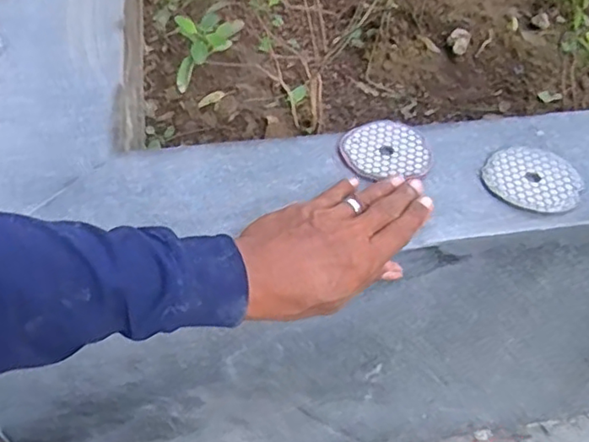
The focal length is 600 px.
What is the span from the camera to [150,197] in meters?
0.51

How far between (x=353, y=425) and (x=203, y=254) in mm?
396

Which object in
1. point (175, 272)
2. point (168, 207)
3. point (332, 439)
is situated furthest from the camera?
point (332, 439)

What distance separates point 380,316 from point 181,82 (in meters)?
0.28

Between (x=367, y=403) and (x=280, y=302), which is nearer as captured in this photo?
(x=280, y=302)

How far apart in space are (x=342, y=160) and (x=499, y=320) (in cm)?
22.4

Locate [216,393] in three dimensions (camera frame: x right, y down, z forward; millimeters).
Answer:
(-77, 171, 594)

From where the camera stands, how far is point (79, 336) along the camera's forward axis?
1.185 ft

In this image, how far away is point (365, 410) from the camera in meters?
0.68

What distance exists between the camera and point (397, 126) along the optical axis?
1.884 feet

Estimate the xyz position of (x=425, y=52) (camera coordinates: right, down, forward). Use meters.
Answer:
(0.181, -0.232, 0.825)

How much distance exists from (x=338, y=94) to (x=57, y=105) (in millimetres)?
355

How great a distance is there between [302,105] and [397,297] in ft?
1.03

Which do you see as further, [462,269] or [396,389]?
[396,389]

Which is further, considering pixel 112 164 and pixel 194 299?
pixel 112 164

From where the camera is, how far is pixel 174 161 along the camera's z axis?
1.772 feet

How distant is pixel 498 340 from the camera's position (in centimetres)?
61.7

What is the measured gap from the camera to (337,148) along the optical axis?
559 mm

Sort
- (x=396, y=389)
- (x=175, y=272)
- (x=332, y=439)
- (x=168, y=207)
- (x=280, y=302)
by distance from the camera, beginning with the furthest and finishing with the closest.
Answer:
(x=332, y=439) > (x=396, y=389) > (x=168, y=207) > (x=280, y=302) > (x=175, y=272)

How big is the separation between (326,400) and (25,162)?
38.5 cm

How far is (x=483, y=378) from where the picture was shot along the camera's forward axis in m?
0.68

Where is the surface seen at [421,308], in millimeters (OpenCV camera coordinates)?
(116, 80, 547)

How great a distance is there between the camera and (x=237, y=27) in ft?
1.88
